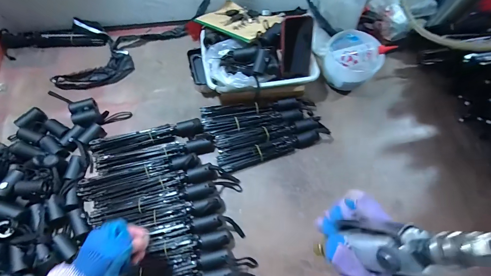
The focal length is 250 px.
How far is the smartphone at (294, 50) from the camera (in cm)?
62.4
